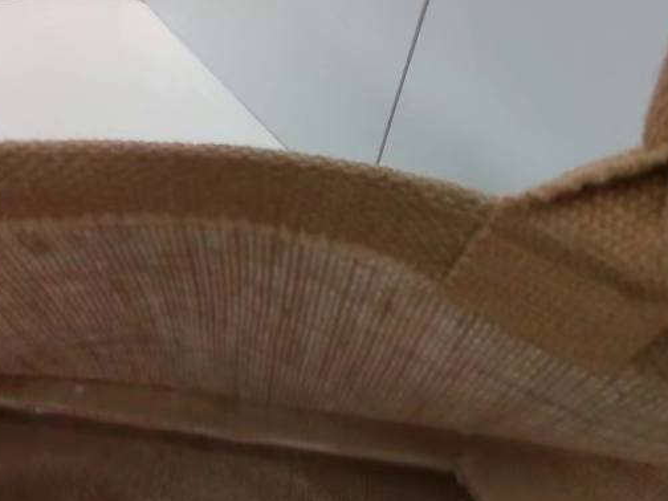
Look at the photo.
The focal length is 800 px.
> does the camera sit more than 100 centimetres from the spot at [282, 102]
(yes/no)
no
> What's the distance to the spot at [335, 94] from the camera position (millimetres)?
507
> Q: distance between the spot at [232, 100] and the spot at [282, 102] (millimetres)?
63
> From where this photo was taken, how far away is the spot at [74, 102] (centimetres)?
54.2
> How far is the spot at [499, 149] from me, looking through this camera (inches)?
16.2
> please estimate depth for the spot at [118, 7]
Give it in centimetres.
67.9
